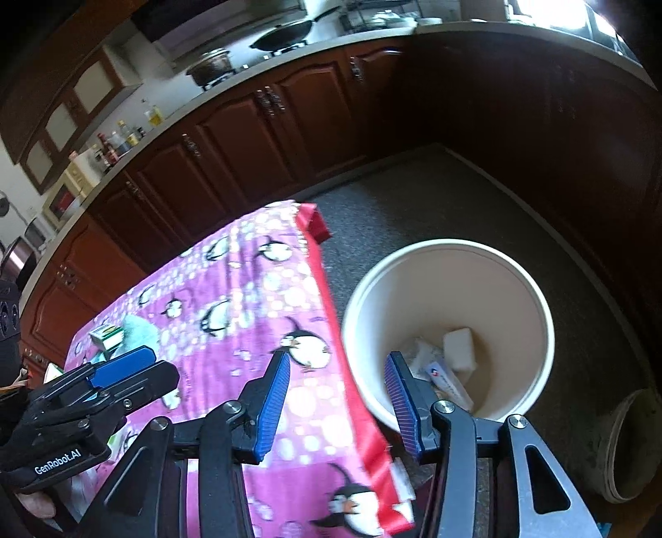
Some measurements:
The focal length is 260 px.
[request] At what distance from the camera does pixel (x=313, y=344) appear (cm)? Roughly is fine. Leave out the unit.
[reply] 23
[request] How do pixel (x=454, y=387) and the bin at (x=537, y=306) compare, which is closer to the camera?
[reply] bin at (x=537, y=306)
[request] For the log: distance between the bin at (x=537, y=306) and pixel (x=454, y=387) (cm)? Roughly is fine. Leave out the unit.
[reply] 22
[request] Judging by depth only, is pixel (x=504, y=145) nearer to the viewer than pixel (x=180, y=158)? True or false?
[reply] true
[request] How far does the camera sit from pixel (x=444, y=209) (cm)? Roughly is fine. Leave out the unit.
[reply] 100
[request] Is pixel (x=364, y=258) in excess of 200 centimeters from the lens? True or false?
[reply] false
